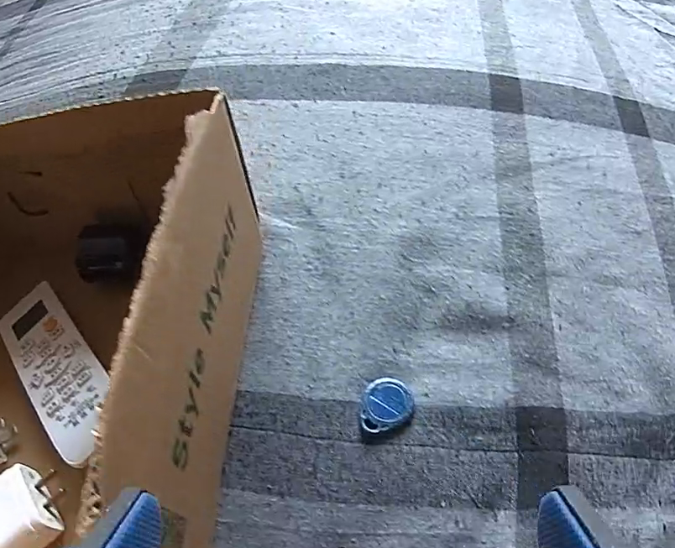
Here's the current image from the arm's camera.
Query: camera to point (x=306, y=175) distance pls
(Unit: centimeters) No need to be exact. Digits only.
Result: 36
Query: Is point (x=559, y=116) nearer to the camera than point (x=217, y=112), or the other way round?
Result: point (x=217, y=112)
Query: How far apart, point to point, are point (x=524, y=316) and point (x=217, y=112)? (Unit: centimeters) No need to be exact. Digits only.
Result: 20
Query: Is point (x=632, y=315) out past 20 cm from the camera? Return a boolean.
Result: True
